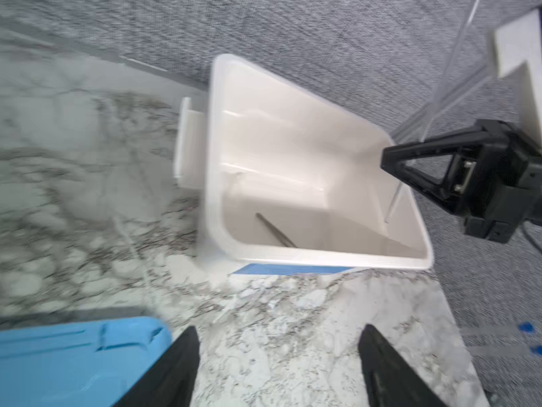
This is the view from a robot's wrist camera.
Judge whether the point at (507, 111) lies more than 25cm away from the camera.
Yes.
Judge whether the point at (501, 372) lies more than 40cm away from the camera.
Yes.
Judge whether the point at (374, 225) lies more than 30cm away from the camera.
Yes.
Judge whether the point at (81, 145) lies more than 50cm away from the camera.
No.
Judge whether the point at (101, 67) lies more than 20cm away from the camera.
Yes.
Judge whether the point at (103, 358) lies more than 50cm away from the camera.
No.
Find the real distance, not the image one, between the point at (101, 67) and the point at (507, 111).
About 89.4cm.
